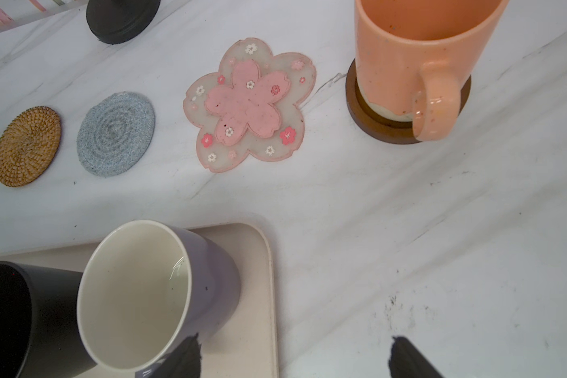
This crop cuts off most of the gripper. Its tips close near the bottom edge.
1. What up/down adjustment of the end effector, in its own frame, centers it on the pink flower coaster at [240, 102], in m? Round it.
0.04 up
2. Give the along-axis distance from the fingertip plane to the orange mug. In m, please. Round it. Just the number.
0.20
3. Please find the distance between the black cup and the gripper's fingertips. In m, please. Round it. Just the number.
0.26
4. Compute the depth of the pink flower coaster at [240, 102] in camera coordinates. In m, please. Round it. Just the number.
0.30
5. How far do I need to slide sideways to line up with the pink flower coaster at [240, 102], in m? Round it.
0.05 left
